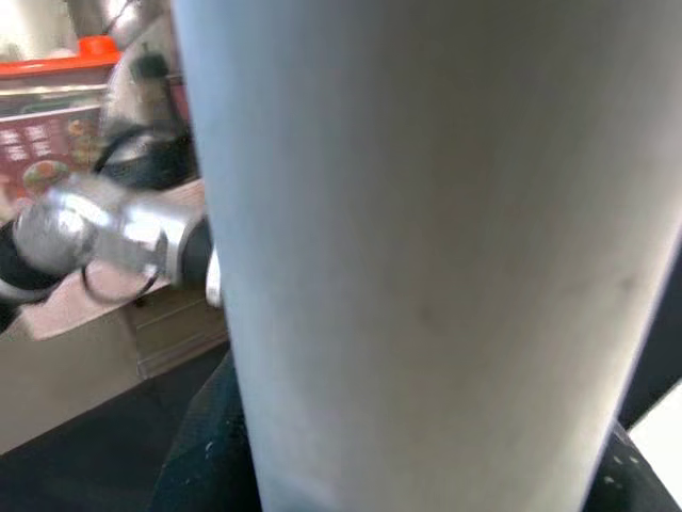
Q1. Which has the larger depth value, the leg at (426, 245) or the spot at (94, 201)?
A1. The spot at (94, 201)

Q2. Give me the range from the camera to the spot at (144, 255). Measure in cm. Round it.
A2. About 30 cm

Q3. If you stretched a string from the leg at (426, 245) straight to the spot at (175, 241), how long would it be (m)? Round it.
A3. About 0.28 m

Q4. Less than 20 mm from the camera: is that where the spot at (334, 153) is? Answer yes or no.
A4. No

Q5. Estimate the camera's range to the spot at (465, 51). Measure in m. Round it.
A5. About 0.04 m

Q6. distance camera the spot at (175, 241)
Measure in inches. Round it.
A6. About 12 in

